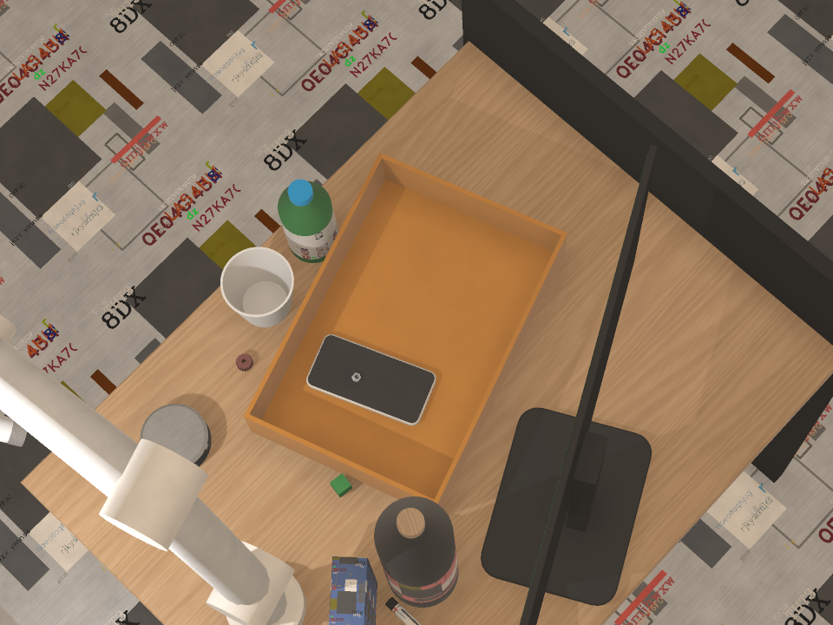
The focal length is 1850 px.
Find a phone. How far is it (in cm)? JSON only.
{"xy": [377, 382], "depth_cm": 232.2}
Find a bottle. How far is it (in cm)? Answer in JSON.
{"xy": [307, 220], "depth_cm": 226.2}
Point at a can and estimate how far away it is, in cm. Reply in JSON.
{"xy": [179, 431], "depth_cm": 229.0}
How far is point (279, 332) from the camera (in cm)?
236.0
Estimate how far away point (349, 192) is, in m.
2.414
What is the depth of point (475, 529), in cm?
227.2
